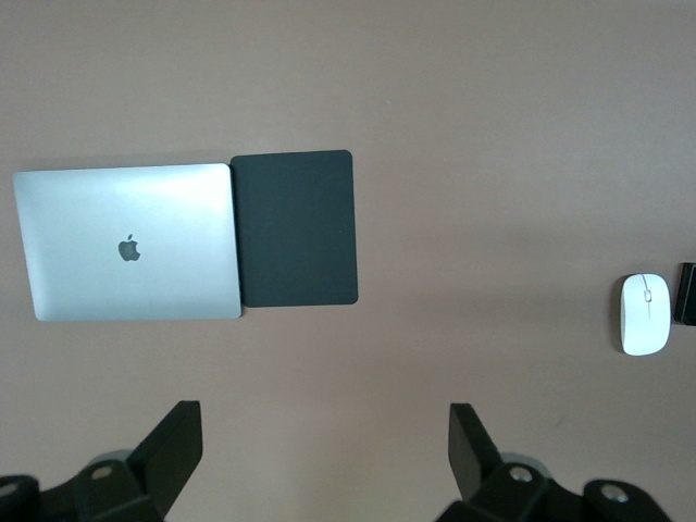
(1) how far away is the closed silver laptop at <128, 243> from the mouse at <644, 313>
(Unit: centimetres) Reply in plain English.
Solution: About 70.0 cm.
(2) Looking at this photo, what's the depth of the mouse at <644, 313>? (Unit: centimetres) Reply in plain English.
Solution: The camera is 55.0 cm from the mouse at <644, 313>.
(3) What is the depth value of the closed silver laptop at <128, 243>? (Unit: centimetres) Reply in plain English.
Solution: The closed silver laptop at <128, 243> sits about 57.8 cm away.
(4) Tell me how far into the scene pixel <510, 299> sits, measured from the camera. (Unit: centimetres) Reply in plain English.
Solution: About 57.8 cm.
(5) distance camera pixel <11, 153>
(Unit: centimetres) Reply in plain English.
Solution: 57.1 cm.
(6) How far off is pixel <39, 97> from whoever took this picture? (Unit: centimetres) Reply in plain English.
Solution: Looks like 55.7 cm.
(7) Compute the depth of pixel <537, 265> in camera coordinates. (Unit: centimetres) Reply in plain English.
Solution: Depth: 56.9 cm.
